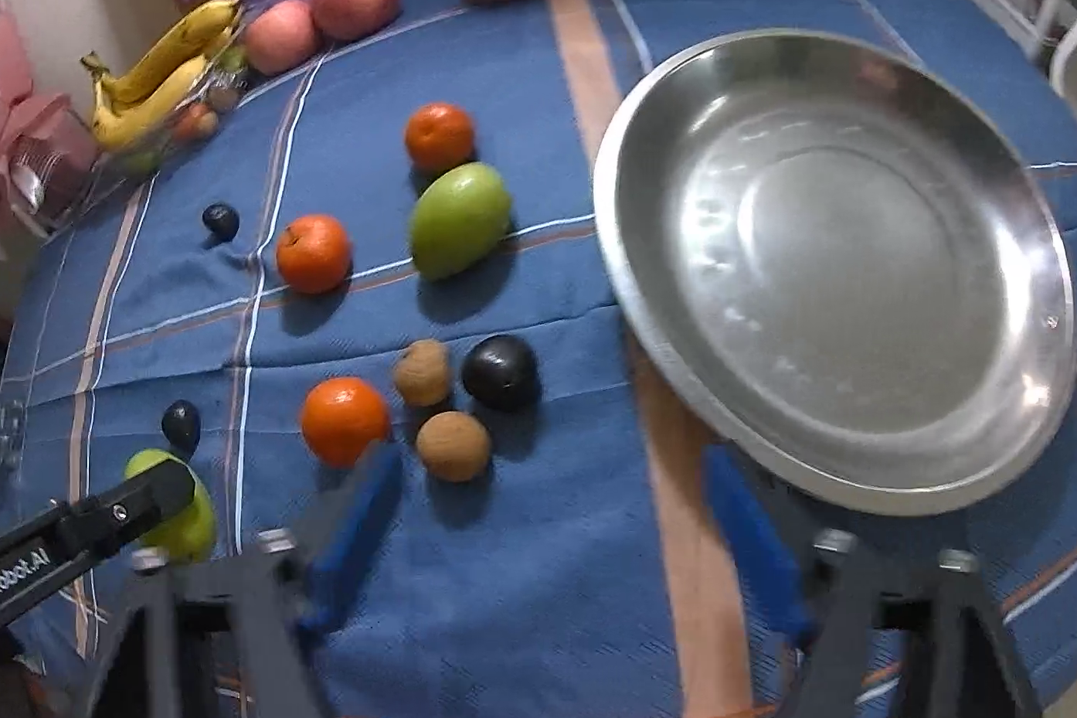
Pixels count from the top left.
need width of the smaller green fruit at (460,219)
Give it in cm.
About 4.7 cm.
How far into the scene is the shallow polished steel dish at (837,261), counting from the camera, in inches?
About 7.0 in from the camera.
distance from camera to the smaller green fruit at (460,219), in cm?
Somewhere near 18.5 cm.
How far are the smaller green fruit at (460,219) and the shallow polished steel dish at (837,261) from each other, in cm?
Somewhere around 16.2 cm.
